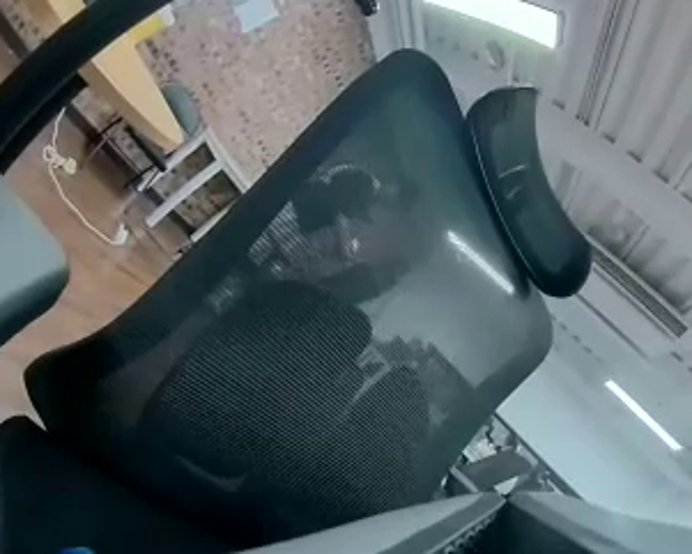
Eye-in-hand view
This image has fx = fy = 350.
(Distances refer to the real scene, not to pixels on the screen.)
Based on this photo, what's the distance between the spot at (231,194) and the spot at (502,435)? A rough figure will do. -> about 380cm
Tell me the distance from the camera to the spot at (502,435). A rough figure will do. -> about 347cm
If you measured straight from the spot at (596,293) to the spot at (412,495) with a ruler, what would you get? A rough figure will do. -> about 285cm
What's the camera depth reading for the spot at (412,495)? A rough figure will do. -> about 41cm
Between the spot at (408,311) and the spot at (596,293), which is further from where the shot was taken? -> the spot at (596,293)
Check the photo: how much farther is the spot at (293,58) than the spot at (575,88)? A rough figure will do. -> about 90cm
